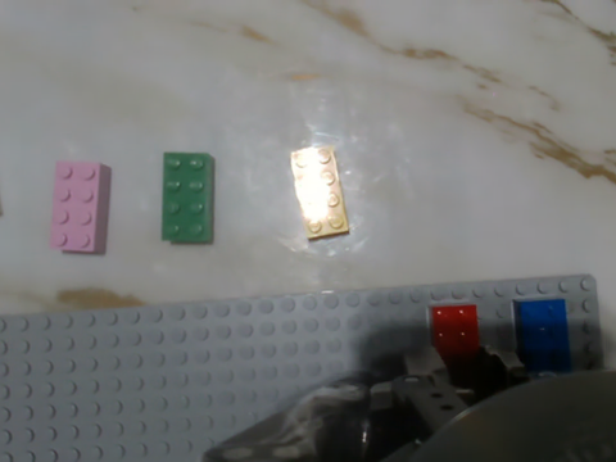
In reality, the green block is 1.7 cm wide.
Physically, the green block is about 3.2 cm in length.
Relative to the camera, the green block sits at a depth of 21.2 cm.
